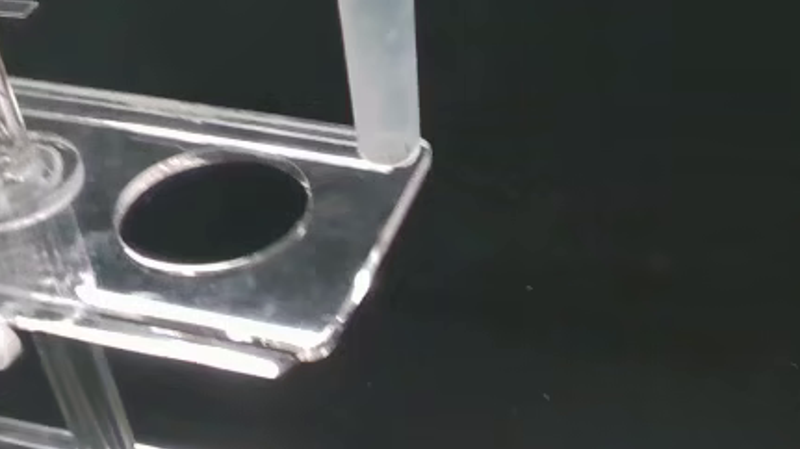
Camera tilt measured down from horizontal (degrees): 40
